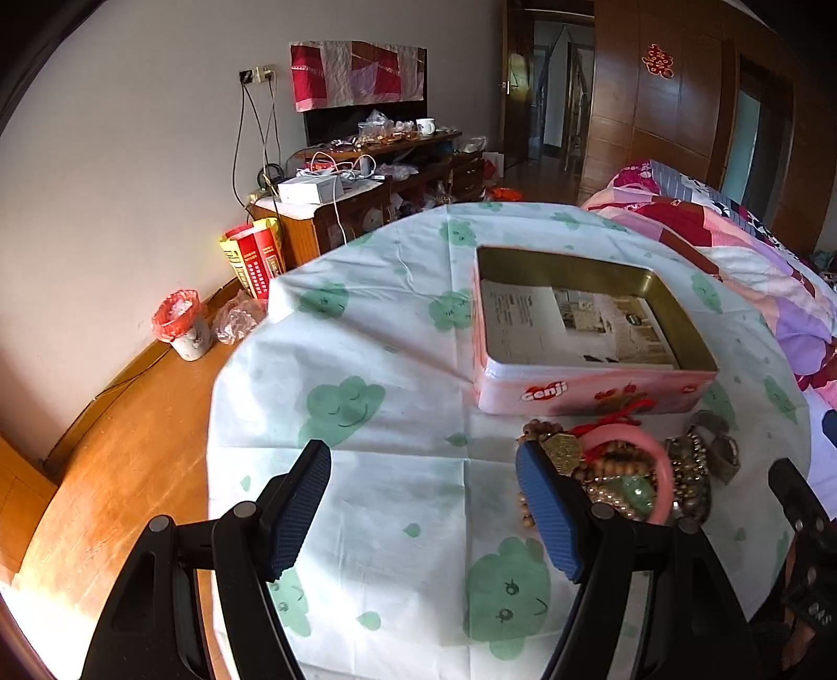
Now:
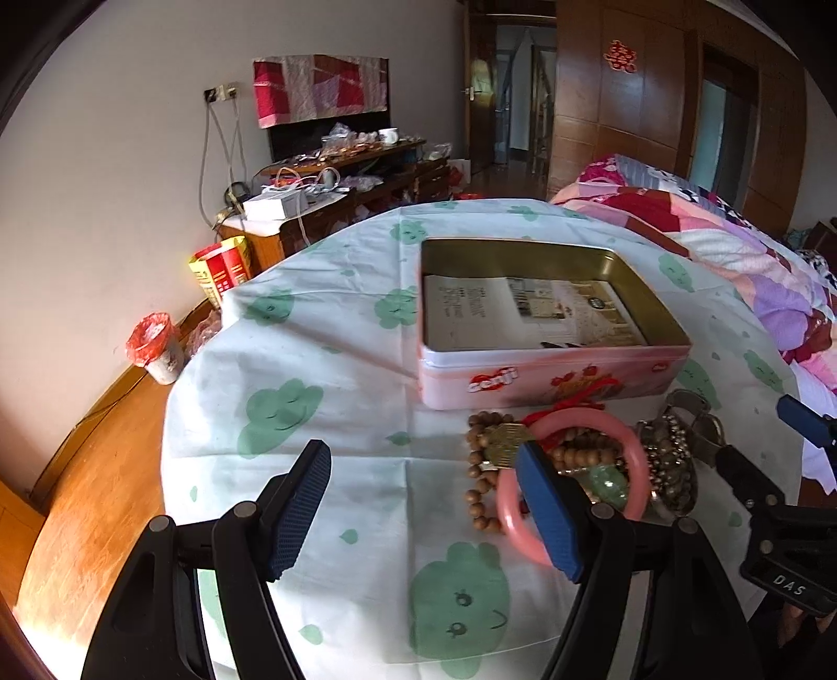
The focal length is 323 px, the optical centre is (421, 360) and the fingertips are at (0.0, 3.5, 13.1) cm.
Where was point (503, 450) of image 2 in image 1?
[555, 458]
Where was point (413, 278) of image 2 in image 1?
[464, 281]
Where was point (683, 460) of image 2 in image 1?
[702, 476]
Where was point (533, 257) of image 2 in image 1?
[578, 270]
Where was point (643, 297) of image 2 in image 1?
[677, 318]
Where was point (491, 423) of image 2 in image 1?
[543, 431]
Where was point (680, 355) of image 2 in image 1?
[707, 379]
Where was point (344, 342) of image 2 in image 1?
[399, 341]
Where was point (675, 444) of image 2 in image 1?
[696, 462]
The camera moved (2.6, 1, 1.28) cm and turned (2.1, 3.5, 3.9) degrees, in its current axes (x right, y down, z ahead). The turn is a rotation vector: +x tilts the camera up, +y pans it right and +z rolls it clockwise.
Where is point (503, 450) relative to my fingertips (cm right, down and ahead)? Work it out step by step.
In image 1: (555, 458)
Lens distortion: too large to triangulate
Depth ≈ 14.0 cm
Right of the camera ≈ 3.7 cm
Down from the camera ≈ 4.1 cm
Offset = (right, down, depth) − fingertips = (3.7, 4.1, 14.0) − (0.0, 3.5, 13.1) = (3.7, 0.6, 0.9) cm
Between the fingers? maybe
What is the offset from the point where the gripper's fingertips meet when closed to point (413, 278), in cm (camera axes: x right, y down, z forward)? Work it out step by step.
In image 1: (464, 281)
Lens distortion: small
Corrected for the turn = (464, 281) rotated by (-2.1, -3.5, -3.9) degrees = (439, 292)
Parallax in x = 439 − 413 = 26 px
Pixels from centre = 439 − 421 = 18 px
Depth = (focal length × move right − pixels from centre × move ahead) ÷ parallax = (323 × 2.6 − 18 × 1.28) ÷ 26 = (839.8 − 23.04) ÷ 26 = 816.76 ÷ 26 = 31.4 cm
Right of the camera ≈ -0.9 cm
Down from the camera ≈ -8.2 cm
Offset = (right, down, depth) − fingertips = (-0.9, -8.2, 31.4) − (0.0, 3.5, 13.1) = (-0.9, -11.7, 18.3) cm
Between the fingers? no
